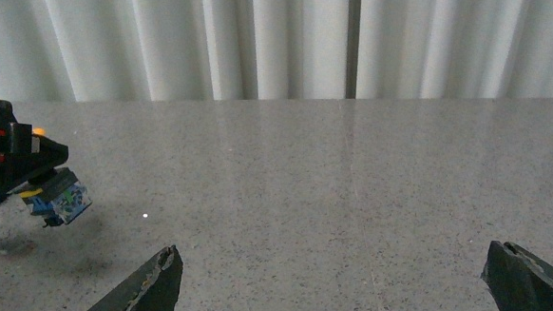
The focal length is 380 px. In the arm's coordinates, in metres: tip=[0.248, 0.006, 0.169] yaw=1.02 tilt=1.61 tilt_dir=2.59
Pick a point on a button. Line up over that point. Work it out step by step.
Button: pixel (59, 200)
Spot straight below the gripper: below the image
Gap right in the image ≈ -0.194 m
Gap up in the image ≈ 0.173 m
Image right, in the arm's axes = (cos(yaw), sin(yaw)) = (cos(1.02), sin(1.02)) = (0.523, 0.852)
Image up, in the arm's axes = (-sin(yaw), cos(yaw)) = (-0.852, 0.523)
Move = gap right * image right + gap up * image up = -0.194 * (0.523, 0.852) + 0.173 * (-0.852, 0.523) = (-0.249, -0.075) m
Target = tip + move = (0.248, 0.006) + (-0.249, -0.075) = (-0.001, -0.069) m
Length of the move = sqrt((-0.249)^2 + (-0.075)^2) = 0.260 m
Already lined up (within 0.02 m)? 0.260 >= 0.02, so no
